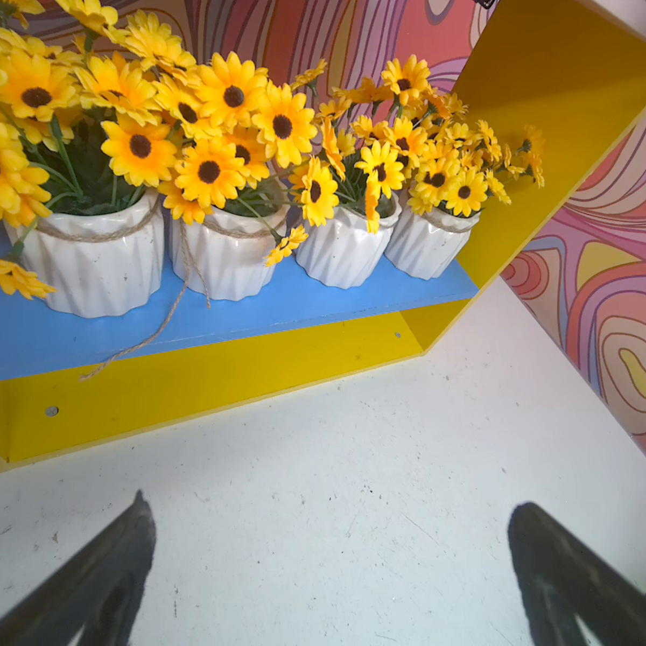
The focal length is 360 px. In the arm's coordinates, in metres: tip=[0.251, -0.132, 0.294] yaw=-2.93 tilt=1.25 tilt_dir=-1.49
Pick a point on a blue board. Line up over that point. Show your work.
Blue board: at (9, 339)
Where the gripper would land: (202, 628)
Offset right in the picture ≈ -0.163 m
Offset up in the picture ≈ 0.119 m
Picture right, in the arm's axes = (cos(yaw), sin(yaw)) = (cos(-2.93), sin(-2.93)) = (-0.978, -0.210)
Picture up, in the arm's axes = (-sin(yaw), cos(yaw)) = (0.210, -0.978)
Move = offset right × picture right + offset up × picture up = -0.163 × (-0.978, -0.210) + 0.119 × (0.210, -0.978) = (0.184, -0.082) m
Target = tip + move = (0.251, -0.132) + (0.184, -0.082) = (0.435, -0.214) m
Distance to move = √(0.184² + (-0.082)²) = 0.201 m
Lined up already (within 0.02 m)? 0.201 ≥ 0.02, so no
